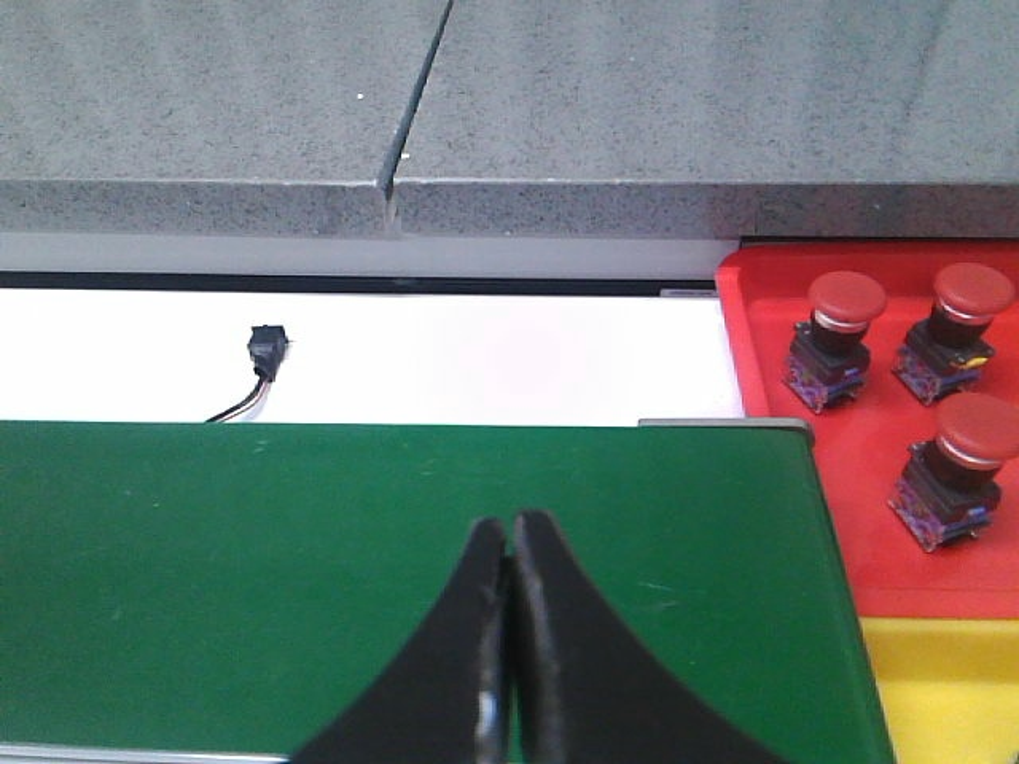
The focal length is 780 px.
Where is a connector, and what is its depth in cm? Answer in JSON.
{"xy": [266, 346], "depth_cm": 48.8}
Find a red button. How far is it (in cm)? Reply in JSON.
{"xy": [847, 295], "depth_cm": 40.3}
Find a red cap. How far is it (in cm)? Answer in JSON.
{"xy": [978, 425], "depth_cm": 34.2}
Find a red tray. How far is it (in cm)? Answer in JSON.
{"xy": [967, 580], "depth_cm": 37.2}
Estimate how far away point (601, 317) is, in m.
0.52
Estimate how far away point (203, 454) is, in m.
0.36
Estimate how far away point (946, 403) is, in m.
0.35
